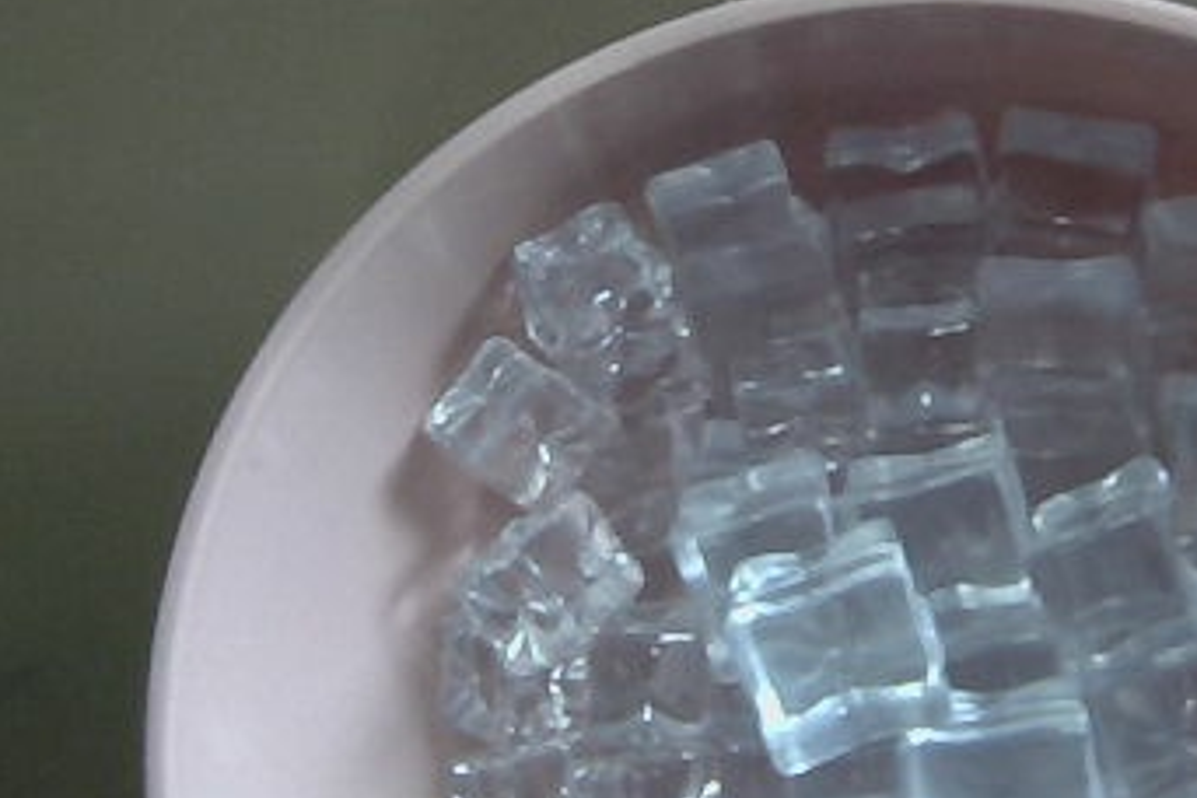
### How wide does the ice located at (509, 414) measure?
23 mm

